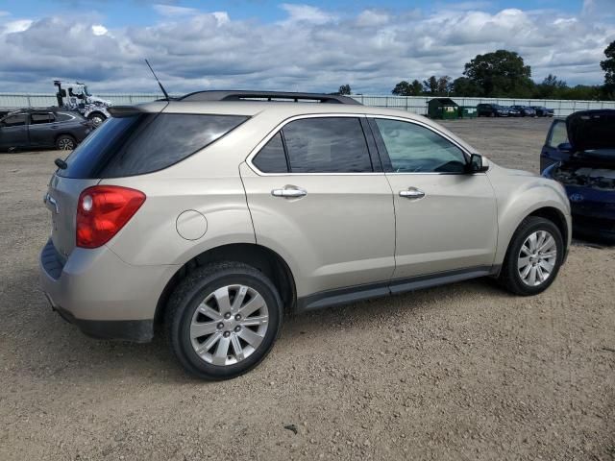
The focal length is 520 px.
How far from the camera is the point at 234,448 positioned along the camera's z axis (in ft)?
8.58

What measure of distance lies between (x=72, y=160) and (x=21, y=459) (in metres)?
1.76

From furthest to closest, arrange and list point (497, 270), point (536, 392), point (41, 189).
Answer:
point (41, 189)
point (497, 270)
point (536, 392)

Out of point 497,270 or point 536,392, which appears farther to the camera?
point 497,270

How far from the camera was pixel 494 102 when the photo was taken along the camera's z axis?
62.5 metres

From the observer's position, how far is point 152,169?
2967 millimetres

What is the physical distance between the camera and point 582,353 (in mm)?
3531

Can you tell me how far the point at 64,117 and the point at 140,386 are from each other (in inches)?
695

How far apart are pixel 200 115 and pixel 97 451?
76.3 inches

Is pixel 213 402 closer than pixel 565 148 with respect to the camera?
Yes

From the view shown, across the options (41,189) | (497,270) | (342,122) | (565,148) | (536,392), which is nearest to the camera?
(536,392)

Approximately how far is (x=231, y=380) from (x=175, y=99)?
1.83 m

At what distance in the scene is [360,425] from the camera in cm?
277

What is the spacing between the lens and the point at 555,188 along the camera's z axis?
15.2ft

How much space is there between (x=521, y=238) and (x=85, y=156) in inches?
134

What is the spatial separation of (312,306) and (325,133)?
119cm

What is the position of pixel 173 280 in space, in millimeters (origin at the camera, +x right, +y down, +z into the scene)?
(-802, 302, 3109)

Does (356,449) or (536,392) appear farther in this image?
(536,392)

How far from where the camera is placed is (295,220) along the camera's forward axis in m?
3.27

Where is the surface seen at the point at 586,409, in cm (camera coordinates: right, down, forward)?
(155, 100, 289)

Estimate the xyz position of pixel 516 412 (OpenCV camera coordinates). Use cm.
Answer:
(115, 101, 287)

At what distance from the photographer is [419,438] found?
2.67m

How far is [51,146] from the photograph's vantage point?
1836cm
